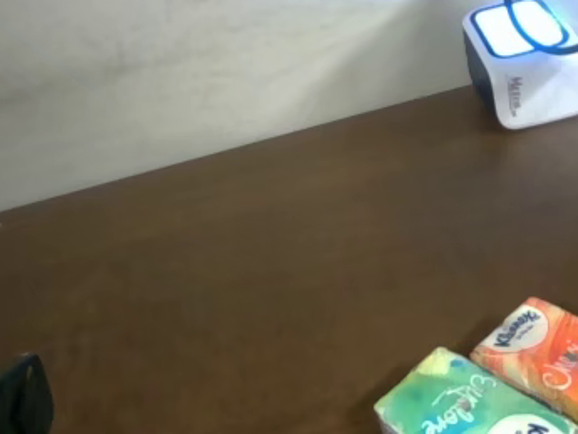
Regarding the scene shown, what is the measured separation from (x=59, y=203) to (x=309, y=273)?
1.234ft

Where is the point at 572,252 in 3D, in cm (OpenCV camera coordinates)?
(18.7, 2.3, 34.9)

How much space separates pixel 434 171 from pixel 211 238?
0.682 feet

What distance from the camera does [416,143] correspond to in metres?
0.532

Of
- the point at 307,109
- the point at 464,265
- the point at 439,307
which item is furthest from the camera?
the point at 307,109

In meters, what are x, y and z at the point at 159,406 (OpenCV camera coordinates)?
(-0.078, 0.115, 0.343)

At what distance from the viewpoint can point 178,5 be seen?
22.32 inches

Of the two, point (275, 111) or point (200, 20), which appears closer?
point (200, 20)

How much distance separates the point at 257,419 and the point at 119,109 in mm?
428

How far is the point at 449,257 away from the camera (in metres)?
0.381

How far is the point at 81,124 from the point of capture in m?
0.634

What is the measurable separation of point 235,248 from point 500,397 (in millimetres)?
269

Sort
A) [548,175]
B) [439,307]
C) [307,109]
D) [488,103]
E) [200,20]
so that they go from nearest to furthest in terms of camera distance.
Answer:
[439,307] → [548,175] → [488,103] → [200,20] → [307,109]

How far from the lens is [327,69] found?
1.985ft

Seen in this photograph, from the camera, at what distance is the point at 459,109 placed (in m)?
0.569

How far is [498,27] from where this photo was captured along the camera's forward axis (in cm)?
51.1

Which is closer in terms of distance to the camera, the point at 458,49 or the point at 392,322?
the point at 392,322

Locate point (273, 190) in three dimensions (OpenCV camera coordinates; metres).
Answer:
(-0.014, -0.027, 0.535)

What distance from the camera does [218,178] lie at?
591 millimetres

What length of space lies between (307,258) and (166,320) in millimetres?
115

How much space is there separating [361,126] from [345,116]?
40mm

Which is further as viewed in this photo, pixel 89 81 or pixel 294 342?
pixel 89 81

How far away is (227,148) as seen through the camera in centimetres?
65.3
